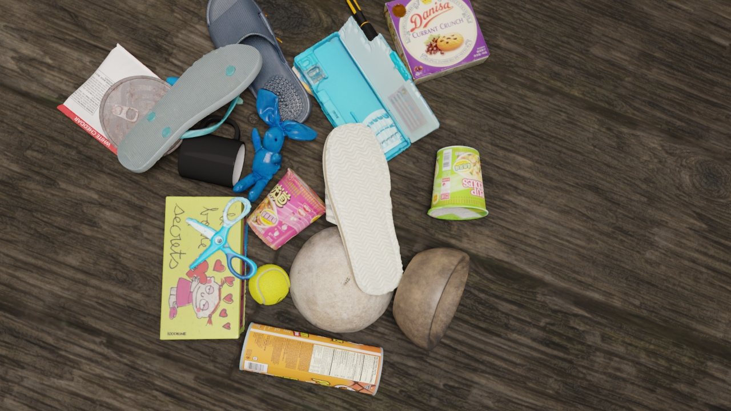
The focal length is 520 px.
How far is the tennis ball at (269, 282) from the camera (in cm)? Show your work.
Opposite edges: (248, 284), (290, 284)
Physical size ≈ 6.8 cm
Apparent size = 290 - 248 = 42 px
Depth = focal length · physical size / apparent size = 520 · 6.8 / 42 = 84.2 cm
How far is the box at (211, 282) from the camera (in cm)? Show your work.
Opposite edges: (205, 197), (202, 339)
Physical size ≈ 22.7 cm
Apparent size = √((205 - 202)² + (339 - 197)²) = 142 px
Depth = focal length · physical size / apparent size = 520 · 22.7 / 142 = 83.1 cm
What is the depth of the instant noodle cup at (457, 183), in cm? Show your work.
Opposite edges: (457, 145), (457, 220)
Physical size ≈ 12.5 cm
Apparent size = 220 - 145 = 75 px
Depth = focal length · physical size / apparent size = 520 · 12.5 / 75 = 86.7 cm
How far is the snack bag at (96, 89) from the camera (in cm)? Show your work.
Opposite edges: (141, 62), (86, 131)
Physical size ≈ 14.6 cm
Apparent size = √((141 - 86)² + (131 - 62)²) = 88 px
Depth = focal length · physical size / apparent size = 520 · 14.6 / 88 = 86.3 cm
